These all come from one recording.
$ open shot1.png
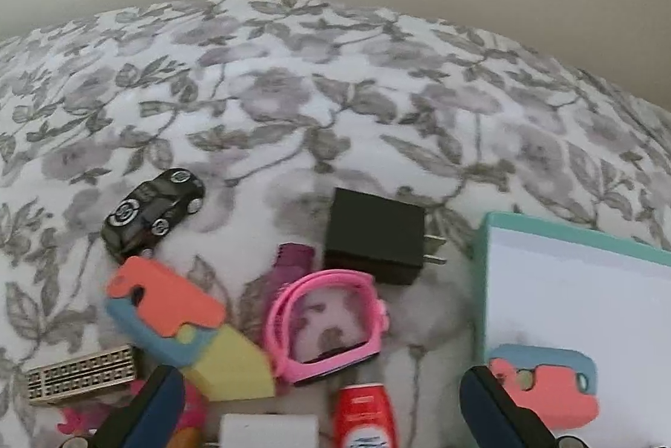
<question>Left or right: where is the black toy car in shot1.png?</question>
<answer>Left.</answer>
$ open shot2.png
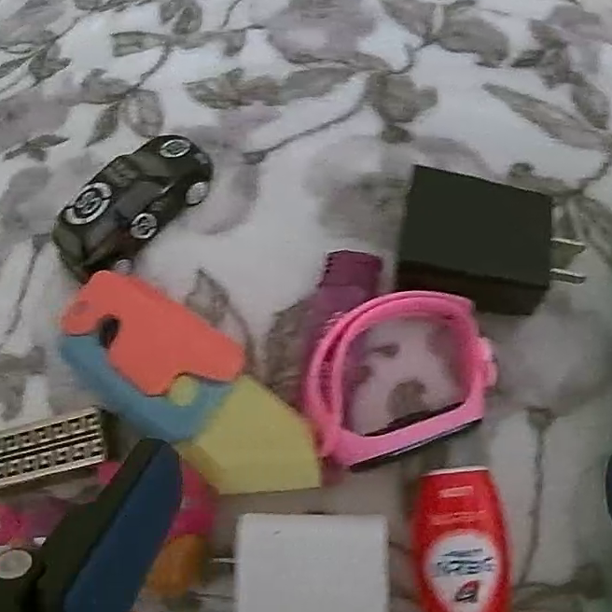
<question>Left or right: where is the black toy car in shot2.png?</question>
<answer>Left.</answer>
